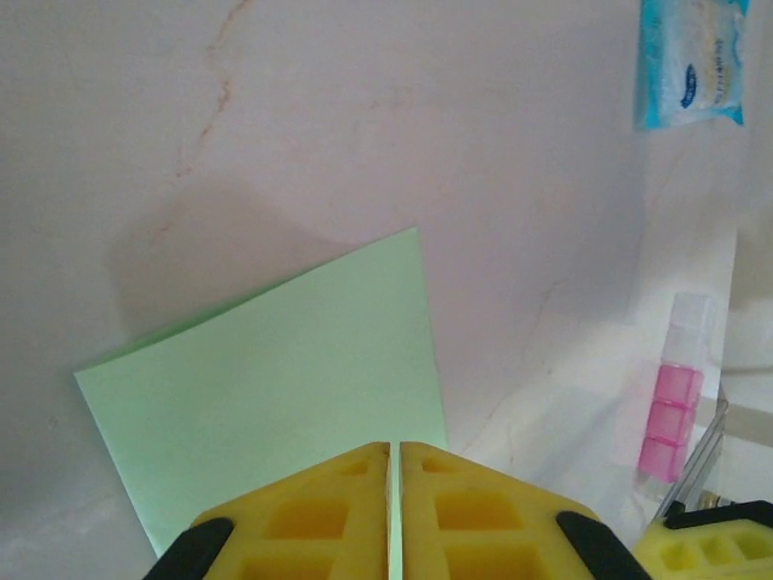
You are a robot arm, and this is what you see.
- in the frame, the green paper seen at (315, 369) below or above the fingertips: above
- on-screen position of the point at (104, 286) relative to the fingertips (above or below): above
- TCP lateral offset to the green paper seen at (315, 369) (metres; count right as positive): -0.02
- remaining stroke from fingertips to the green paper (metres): 0.04
